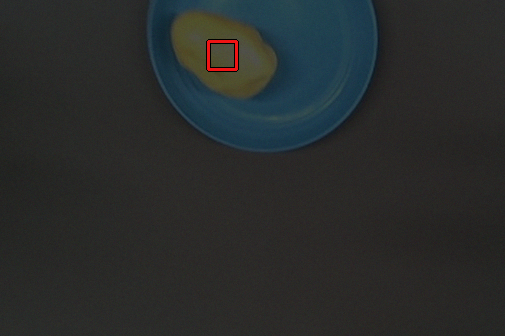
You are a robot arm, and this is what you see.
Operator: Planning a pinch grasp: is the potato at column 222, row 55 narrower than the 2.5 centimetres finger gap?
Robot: Nope.
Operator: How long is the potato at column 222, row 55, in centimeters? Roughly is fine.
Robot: 9 centimetres.
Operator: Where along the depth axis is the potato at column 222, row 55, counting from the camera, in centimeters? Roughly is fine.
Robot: 45 centimetres.
